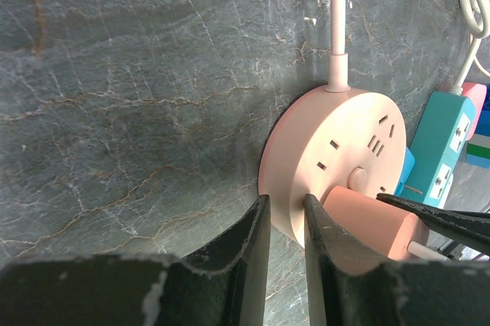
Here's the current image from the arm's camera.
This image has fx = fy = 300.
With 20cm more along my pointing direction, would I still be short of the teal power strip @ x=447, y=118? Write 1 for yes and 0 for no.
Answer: 0
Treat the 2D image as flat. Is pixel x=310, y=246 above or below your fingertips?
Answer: In the 2D image, pixel x=310, y=246 is below the fingertips.
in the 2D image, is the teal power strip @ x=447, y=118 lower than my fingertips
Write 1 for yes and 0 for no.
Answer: 0.
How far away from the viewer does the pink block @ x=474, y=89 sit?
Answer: About 31.0cm from the camera.
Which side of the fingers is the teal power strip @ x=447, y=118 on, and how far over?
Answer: That's 14.6cm right.
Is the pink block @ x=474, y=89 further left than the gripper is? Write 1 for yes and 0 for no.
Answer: 0
